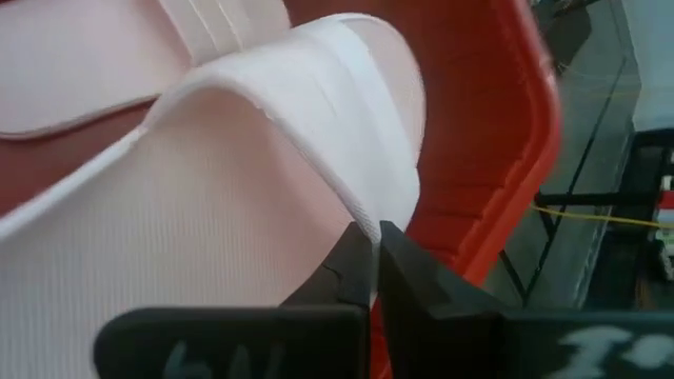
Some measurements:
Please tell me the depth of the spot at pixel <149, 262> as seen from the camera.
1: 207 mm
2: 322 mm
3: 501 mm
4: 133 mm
4: 133 mm
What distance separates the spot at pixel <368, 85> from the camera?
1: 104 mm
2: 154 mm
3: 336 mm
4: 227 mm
2: 154 mm
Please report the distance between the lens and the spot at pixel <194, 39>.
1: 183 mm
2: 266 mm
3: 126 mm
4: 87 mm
2: 266 mm
